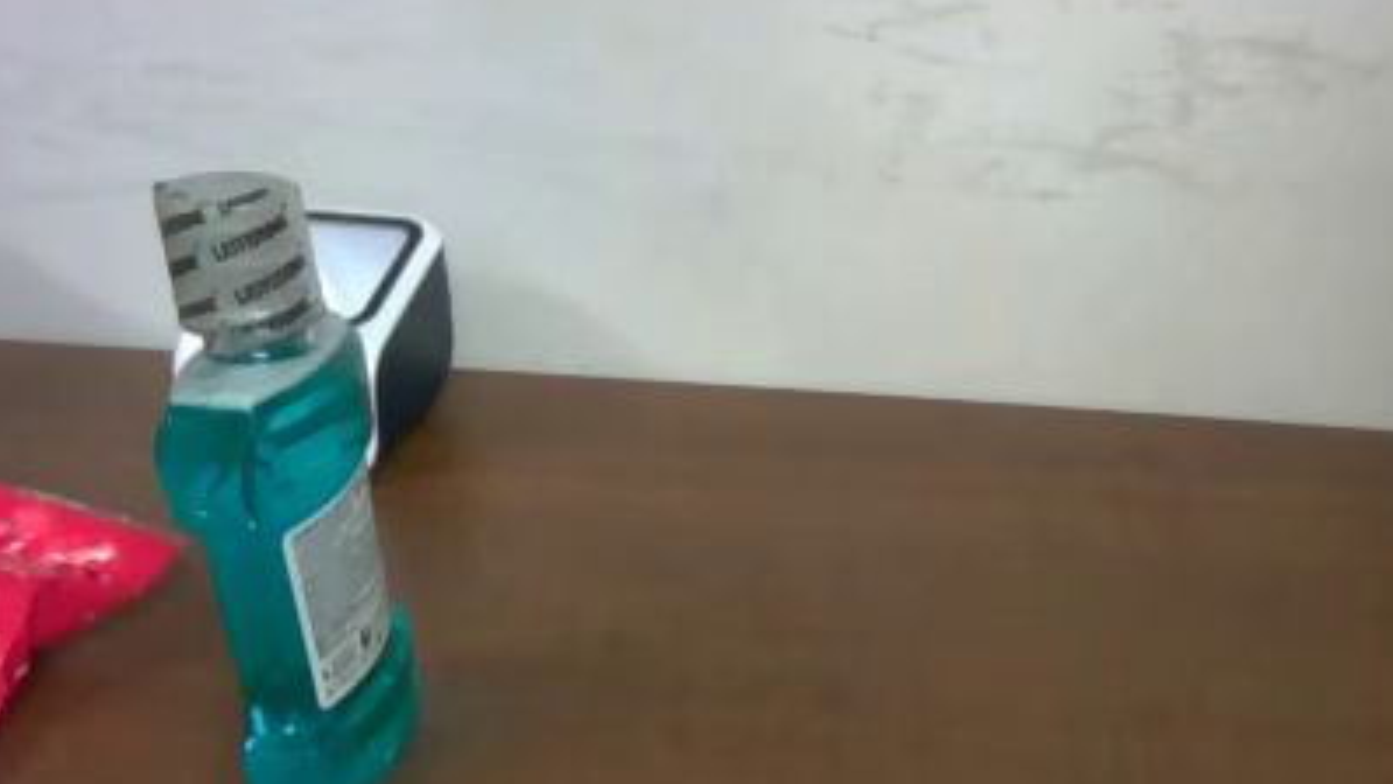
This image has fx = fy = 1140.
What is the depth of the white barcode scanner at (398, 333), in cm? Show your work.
Physical size ≈ 10.2 cm
Endpoints: (369, 214), (420, 418)
Size in the image = √((420 - 369)² + (418 - 214)²) = 210 px
Depth = focal length · physical size / size in the image = 1140 · 10.2 / 210 = 55.4 cm
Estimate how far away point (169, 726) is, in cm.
36.2
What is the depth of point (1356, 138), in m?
0.565
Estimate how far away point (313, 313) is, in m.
0.289
